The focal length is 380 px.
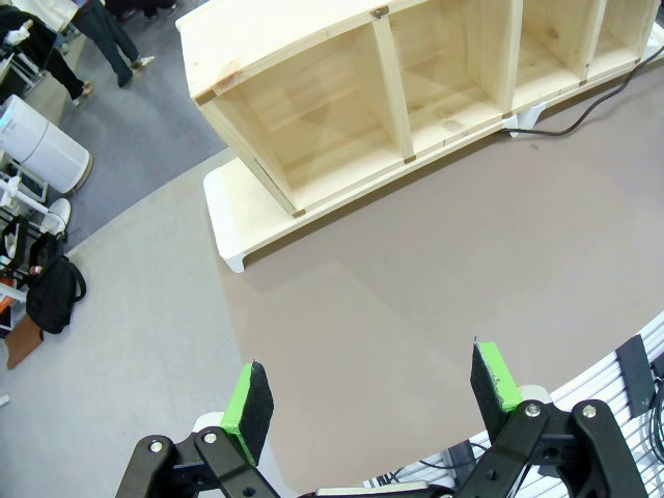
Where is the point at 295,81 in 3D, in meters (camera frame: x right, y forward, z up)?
(-0.060, 0.567, 0.282)

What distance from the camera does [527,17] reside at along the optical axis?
554 mm

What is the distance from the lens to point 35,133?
178.0cm

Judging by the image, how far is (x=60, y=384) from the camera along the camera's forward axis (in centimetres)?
169.1

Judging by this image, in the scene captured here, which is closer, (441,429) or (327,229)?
(441,429)

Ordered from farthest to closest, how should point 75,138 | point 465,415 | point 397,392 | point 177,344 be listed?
point 75,138 > point 177,344 > point 397,392 > point 465,415

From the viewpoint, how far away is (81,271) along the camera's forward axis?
1932mm

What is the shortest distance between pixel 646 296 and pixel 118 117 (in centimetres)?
307.9

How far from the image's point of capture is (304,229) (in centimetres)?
64.2

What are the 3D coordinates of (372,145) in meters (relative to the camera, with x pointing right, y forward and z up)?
(0.066, 0.583, 0.174)

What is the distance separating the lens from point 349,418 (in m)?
0.514

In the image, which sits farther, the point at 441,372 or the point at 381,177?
the point at 381,177

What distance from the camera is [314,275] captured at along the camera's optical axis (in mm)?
608

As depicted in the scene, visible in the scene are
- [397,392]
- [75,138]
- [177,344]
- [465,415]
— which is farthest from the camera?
[75,138]

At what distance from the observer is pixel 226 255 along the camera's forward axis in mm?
601

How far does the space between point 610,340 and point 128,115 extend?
115.94 inches

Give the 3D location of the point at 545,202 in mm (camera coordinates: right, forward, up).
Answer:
(346, 539, 84)

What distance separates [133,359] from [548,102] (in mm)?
1881

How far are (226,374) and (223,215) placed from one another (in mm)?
1029

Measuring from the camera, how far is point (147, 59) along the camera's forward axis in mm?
2530

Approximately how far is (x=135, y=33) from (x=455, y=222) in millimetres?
3892

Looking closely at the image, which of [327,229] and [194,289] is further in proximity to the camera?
[194,289]

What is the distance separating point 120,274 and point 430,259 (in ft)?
5.911
